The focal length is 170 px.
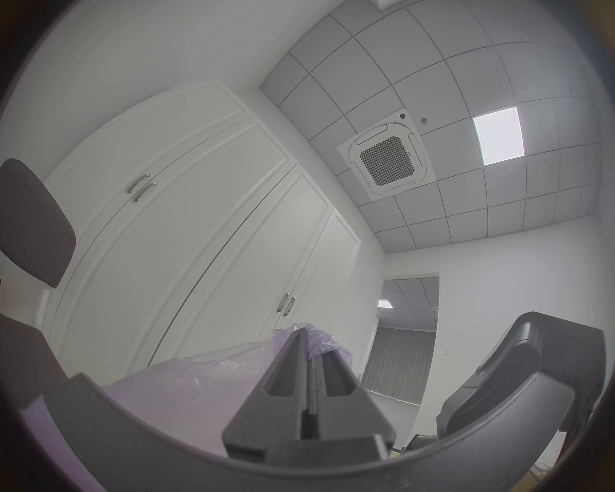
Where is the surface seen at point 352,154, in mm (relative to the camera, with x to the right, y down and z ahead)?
(560, -1113, 1822)

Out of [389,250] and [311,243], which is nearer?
[311,243]

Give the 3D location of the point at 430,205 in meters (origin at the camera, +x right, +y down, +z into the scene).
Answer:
(1.642, -0.545, 1.858)

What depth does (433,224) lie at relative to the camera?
6.698ft

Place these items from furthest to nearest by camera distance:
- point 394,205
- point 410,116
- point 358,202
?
point 358,202 → point 394,205 → point 410,116

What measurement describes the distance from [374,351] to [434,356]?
227.21 inches

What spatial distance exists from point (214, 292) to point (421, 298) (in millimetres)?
4688

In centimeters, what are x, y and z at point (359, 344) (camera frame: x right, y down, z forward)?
(76.0, 139.6, 210.6)

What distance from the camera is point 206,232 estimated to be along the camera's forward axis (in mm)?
591

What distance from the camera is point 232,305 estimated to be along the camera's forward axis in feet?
2.036

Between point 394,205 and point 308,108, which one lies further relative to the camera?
point 394,205

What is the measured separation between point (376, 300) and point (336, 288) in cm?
188.3

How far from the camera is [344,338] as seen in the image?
190.1 cm

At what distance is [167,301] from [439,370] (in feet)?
8.204

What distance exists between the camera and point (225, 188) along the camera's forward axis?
2.167ft

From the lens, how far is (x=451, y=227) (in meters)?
1.921

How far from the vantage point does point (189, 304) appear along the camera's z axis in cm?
51.1

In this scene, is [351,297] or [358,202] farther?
[358,202]

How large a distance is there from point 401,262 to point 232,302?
9.382ft

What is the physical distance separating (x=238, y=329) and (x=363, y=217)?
8.079 feet

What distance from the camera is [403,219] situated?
7.435 ft

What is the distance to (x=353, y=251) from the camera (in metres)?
1.233

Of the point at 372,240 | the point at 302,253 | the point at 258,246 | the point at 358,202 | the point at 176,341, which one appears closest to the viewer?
the point at 176,341
